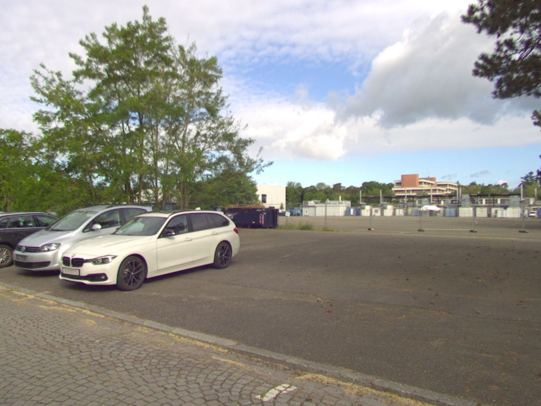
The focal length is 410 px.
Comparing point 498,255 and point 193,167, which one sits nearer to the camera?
point 498,255

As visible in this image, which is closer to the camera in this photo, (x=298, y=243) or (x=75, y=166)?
(x=298, y=243)

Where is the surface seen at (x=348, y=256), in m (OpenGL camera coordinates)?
(2.15, -1.45, -11.91)

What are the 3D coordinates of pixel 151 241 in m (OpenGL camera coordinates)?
(-2.40, -0.76, -8.14)

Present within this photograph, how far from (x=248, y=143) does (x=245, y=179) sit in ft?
7.73

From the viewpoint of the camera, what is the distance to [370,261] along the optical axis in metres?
10.8

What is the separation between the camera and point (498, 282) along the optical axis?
8.21 metres

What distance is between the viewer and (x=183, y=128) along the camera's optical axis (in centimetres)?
2102

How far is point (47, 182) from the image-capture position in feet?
49.9

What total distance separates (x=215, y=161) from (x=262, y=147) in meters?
2.82

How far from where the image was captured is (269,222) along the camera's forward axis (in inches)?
1255

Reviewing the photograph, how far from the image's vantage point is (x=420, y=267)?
996 centimetres

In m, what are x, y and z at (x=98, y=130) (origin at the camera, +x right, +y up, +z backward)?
(-7.52, 3.09, -17.42)

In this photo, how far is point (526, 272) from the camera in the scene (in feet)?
30.2

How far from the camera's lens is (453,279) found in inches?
338

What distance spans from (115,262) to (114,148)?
448 inches

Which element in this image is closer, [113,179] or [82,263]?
[82,263]

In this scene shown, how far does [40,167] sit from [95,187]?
2684mm

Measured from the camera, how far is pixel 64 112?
15.7 meters

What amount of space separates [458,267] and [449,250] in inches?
132

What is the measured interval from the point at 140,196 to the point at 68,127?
497cm

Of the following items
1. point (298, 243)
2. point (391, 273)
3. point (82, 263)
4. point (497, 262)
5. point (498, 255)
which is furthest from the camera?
point (298, 243)

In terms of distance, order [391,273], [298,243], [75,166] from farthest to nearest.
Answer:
[75,166]
[298,243]
[391,273]
